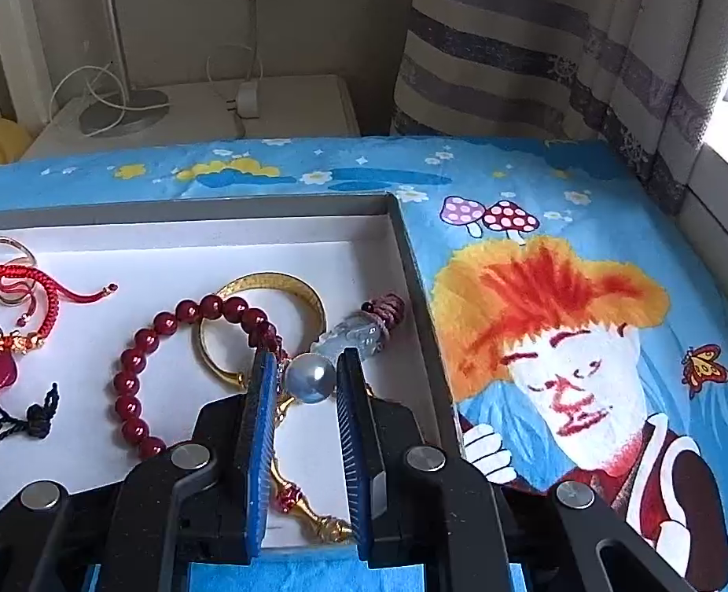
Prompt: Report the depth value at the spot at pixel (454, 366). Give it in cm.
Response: Approximately 21.5cm.

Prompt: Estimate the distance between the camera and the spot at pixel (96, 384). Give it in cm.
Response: The spot at pixel (96, 384) sits about 18.8cm away.

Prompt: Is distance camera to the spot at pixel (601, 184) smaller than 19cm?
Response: no

